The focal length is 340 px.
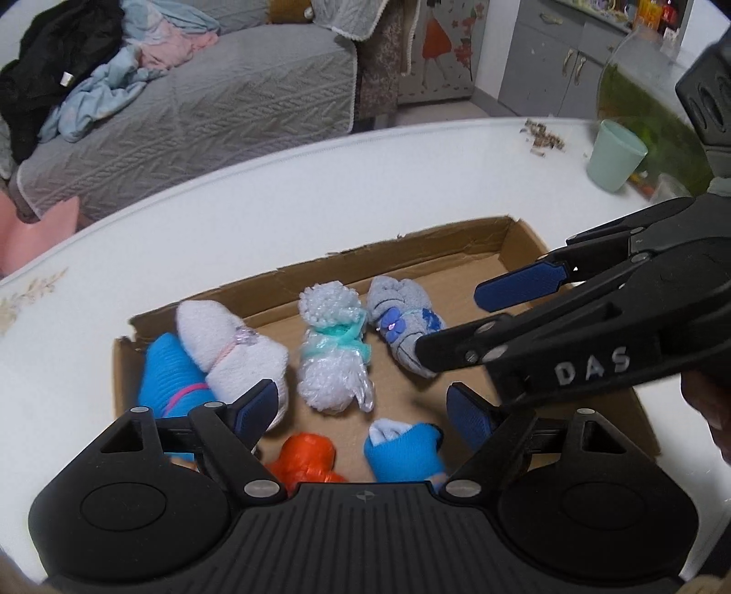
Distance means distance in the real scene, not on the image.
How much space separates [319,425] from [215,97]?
2.929 ft

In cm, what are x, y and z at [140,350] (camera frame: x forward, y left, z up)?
(19.5, 15.2, -2.6)

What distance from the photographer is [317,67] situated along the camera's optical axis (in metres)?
0.769

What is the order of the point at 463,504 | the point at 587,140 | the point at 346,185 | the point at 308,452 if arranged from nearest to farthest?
1. the point at 463,504
2. the point at 308,452
3. the point at 346,185
4. the point at 587,140

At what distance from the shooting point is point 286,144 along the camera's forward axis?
3.070 ft

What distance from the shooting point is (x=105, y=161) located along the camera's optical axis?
2.165 ft

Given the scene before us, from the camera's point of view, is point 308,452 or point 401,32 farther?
point 401,32

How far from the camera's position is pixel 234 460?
0.069 meters

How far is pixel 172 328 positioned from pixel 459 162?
32.9 centimetres

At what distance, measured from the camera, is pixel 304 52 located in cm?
73.7

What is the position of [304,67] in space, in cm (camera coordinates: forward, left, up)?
(75.4, 16.7, 67.1)

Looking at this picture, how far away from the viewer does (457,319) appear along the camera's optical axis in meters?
0.242

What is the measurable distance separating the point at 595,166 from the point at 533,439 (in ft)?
1.392

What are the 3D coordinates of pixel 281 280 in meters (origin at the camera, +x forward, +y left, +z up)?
(0.217, 0.054, 0.020)

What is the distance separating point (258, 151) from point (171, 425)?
1009 millimetres

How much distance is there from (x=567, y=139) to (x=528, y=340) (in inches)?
19.45

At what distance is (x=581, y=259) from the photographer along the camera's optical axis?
15.1 cm

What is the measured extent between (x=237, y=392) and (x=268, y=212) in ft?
0.622

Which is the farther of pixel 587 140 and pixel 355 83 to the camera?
pixel 355 83

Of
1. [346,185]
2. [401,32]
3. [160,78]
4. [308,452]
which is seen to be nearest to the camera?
[308,452]

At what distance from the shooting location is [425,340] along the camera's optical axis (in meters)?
0.154

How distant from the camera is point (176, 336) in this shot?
0.677 ft

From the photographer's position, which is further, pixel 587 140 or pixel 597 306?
pixel 587 140
